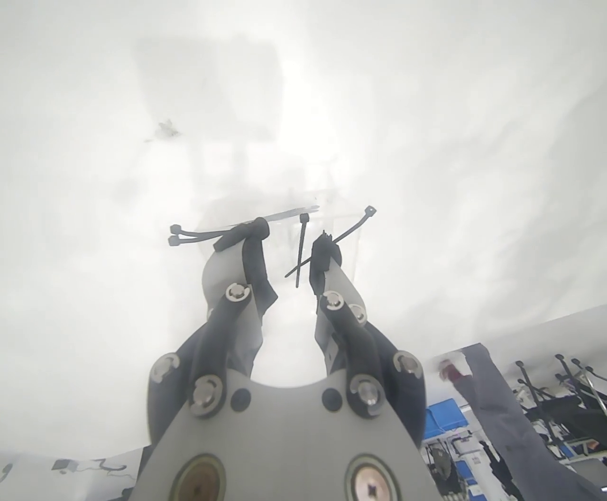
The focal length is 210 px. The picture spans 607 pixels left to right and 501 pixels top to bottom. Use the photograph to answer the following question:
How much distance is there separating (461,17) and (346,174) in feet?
0.295

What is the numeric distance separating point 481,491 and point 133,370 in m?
5.711

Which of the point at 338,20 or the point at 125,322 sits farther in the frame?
the point at 125,322

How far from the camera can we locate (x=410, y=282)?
0.222 metres

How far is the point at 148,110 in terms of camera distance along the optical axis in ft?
0.371

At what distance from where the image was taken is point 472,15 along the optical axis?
0.107 m

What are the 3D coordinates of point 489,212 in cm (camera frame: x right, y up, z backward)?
(16.9, 3.1, -18.1)

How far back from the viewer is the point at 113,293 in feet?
0.592

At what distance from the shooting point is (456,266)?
0.710ft

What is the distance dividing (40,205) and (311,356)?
294 millimetres

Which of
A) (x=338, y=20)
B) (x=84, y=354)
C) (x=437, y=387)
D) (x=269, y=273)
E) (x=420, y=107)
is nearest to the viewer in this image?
(x=338, y=20)

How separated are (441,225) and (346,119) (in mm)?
125

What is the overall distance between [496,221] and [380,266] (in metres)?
0.106

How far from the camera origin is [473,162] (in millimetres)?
153

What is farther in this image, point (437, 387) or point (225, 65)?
point (437, 387)

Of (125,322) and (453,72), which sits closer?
(453,72)

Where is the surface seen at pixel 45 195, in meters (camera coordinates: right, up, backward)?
(-0.152, 0.033, -0.131)

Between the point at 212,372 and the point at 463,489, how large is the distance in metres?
5.854

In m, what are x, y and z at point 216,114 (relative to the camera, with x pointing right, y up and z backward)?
(-0.042, 0.075, -0.118)

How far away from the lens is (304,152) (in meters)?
0.135

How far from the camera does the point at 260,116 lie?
0.396ft

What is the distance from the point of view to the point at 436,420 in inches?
108.94

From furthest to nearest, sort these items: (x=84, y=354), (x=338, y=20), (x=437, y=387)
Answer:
1. (x=437, y=387)
2. (x=84, y=354)
3. (x=338, y=20)
